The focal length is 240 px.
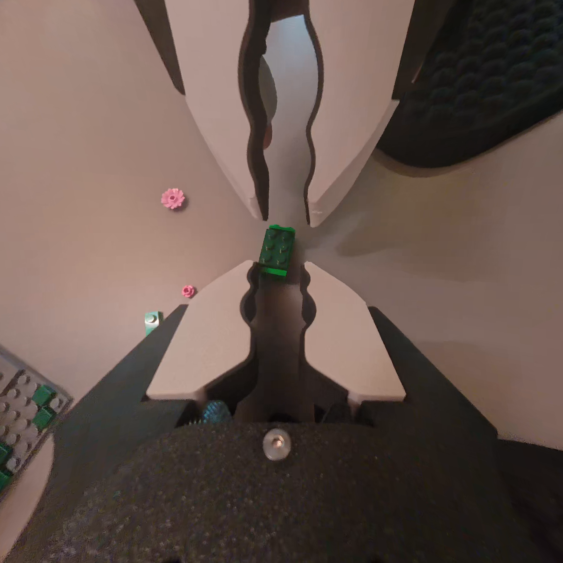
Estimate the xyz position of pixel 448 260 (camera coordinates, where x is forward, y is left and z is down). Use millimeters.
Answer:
(147, -104, -13)

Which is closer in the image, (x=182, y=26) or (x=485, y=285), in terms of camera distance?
(x=182, y=26)

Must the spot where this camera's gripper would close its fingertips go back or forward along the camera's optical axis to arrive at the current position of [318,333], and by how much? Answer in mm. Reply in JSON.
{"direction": "back", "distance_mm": 62}

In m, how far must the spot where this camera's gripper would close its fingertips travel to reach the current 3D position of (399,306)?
0.076

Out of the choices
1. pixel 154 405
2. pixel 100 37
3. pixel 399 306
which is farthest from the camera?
pixel 100 37

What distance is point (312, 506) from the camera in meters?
0.041

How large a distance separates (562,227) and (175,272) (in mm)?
247

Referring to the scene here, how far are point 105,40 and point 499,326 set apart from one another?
0.367 metres

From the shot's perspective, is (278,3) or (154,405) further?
(278,3)

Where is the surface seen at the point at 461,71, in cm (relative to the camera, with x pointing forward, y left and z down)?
(15.8, -12.0, -14.0)

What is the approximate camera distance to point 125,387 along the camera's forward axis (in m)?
0.063

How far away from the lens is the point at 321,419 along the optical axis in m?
0.127

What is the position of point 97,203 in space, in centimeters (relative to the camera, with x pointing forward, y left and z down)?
(16.4, 12.8, -5.4)

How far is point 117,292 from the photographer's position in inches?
5.81

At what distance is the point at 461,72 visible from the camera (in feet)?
0.518

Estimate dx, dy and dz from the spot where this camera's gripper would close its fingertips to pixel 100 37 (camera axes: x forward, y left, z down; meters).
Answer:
(0.060, 0.154, -0.201)

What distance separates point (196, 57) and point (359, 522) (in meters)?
0.123

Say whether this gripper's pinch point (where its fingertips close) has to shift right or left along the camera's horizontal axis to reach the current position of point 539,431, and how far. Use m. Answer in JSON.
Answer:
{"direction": "right", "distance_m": 0.135}

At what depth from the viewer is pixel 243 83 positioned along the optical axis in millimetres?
76

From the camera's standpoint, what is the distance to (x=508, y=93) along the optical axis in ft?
0.497

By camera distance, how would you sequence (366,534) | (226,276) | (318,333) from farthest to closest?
1. (226,276)
2. (318,333)
3. (366,534)

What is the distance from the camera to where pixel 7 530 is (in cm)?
11.8

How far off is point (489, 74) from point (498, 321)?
161 millimetres

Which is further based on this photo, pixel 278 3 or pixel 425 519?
pixel 278 3

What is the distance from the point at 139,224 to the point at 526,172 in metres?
0.264

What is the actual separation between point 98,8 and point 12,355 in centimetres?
29.9

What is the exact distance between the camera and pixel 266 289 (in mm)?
146
